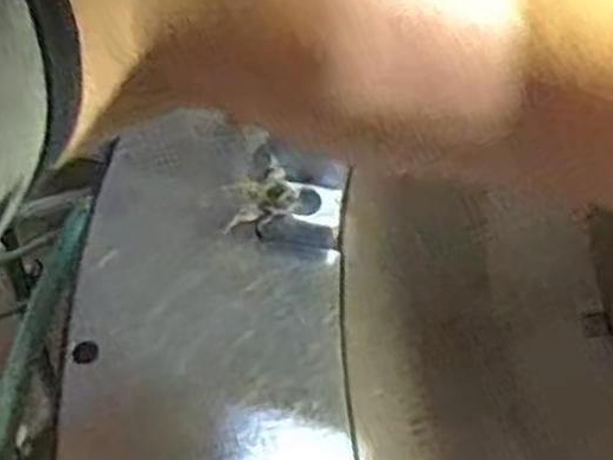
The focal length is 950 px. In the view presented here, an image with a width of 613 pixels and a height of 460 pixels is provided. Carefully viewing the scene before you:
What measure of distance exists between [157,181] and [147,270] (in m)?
0.05

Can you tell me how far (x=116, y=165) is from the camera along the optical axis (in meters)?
0.45

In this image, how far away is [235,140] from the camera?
0.49 m

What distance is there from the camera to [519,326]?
413mm

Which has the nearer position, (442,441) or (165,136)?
(442,441)

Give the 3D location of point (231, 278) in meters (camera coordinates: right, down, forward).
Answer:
(-0.034, 0.022, 0.435)

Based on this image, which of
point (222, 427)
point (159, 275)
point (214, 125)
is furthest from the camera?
point (214, 125)

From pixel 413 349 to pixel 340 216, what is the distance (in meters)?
0.07

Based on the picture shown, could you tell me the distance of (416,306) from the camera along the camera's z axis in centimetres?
42.1

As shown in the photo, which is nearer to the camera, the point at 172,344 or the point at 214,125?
the point at 172,344

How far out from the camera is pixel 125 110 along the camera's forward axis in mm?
284

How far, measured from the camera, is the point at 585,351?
1.341 feet

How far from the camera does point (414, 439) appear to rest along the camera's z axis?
1.284 feet

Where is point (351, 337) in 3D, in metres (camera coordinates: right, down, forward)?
(0.020, 0.047, 0.416)

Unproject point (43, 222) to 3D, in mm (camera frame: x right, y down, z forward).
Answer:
(-221, -6, 791)

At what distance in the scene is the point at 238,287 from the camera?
0.43 m

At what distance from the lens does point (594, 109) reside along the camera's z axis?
23.1 cm

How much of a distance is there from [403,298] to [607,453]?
10.4 cm

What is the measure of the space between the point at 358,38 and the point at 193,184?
0.729 ft

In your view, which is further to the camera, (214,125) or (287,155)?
(214,125)

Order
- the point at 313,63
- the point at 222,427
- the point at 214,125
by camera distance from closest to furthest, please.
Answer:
the point at 313,63, the point at 222,427, the point at 214,125

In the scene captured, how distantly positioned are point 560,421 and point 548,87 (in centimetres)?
20.2

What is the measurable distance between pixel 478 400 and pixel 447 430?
0.062 ft
